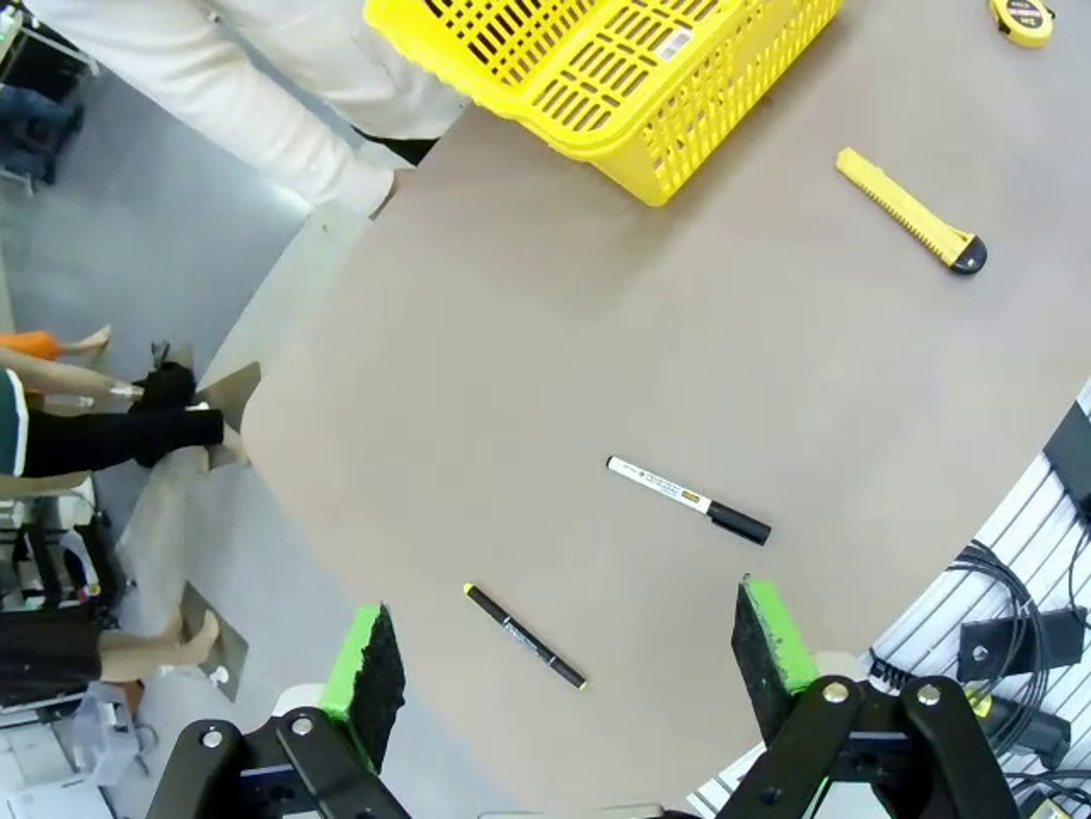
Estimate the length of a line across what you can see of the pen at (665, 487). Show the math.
Physical span ≈ 13.8 cm
Opposite edges: (607, 460), (767, 537)
Apparent span = √((767 - 607)² + (537 - 460)²) = 178 px
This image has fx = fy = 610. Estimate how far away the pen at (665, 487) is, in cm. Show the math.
Distance from the camera = focal length · physical span / apparent span = 610 · 13.8 / 178 = 47.3 cm
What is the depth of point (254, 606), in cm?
181.7
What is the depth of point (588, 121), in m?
0.505
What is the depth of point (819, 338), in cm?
43.6
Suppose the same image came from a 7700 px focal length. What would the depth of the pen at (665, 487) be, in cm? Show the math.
Distance from the camera = focal length · physical span / apparent span = 7700 · 13.8 / 178 = 597.0 cm
